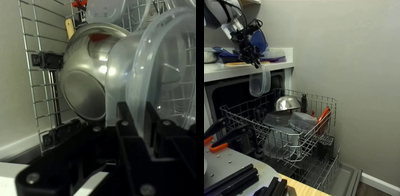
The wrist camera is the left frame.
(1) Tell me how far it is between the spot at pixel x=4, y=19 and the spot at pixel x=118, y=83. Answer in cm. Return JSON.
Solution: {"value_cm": 50.4}
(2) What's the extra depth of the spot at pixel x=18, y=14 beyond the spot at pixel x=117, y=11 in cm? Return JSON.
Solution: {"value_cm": 12.9}
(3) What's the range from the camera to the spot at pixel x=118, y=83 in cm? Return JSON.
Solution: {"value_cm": 18.8}
